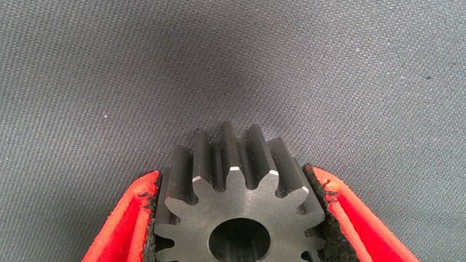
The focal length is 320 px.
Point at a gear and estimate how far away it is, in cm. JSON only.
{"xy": [238, 208], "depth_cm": 7.1}
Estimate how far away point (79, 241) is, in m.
0.107
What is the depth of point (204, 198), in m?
0.070
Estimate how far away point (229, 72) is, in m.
0.085
